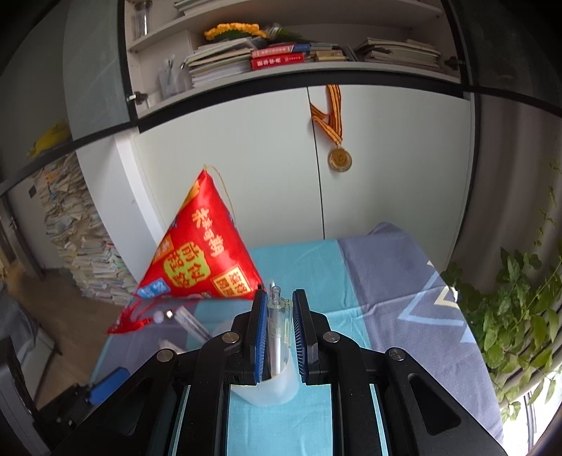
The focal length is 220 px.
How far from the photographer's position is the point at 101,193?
54.1 centimetres

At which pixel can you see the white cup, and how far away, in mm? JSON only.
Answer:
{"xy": [278, 389], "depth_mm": 156}

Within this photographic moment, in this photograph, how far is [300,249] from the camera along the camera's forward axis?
41.2 centimetres

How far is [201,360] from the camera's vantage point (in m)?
0.07

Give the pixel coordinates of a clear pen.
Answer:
(276, 323)

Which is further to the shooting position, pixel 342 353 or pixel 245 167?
pixel 245 167

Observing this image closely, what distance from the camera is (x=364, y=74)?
15.76 inches

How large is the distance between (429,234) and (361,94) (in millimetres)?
518

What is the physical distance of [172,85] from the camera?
0.45m

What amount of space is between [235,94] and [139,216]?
46.7 centimetres

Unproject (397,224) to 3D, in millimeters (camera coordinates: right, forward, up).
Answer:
(380, 620, 48)

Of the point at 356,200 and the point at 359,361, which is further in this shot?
the point at 356,200

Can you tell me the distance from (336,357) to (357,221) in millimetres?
607

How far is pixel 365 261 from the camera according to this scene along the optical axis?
13.93 inches

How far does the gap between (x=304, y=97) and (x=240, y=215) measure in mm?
381

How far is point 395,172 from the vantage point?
0.53 m

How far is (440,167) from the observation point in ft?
1.63

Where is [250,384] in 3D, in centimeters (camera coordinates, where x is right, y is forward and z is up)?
(-1.1, 6.9, -5.6)

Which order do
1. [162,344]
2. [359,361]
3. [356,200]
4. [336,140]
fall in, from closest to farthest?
[359,361], [162,344], [336,140], [356,200]
